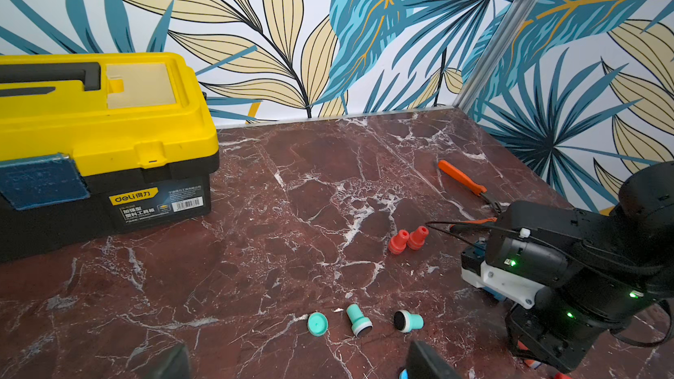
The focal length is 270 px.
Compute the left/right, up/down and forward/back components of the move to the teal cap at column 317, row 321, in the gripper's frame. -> 2.4 centimetres to the right, 21.3 centimetres down, 19.2 centimetres forward
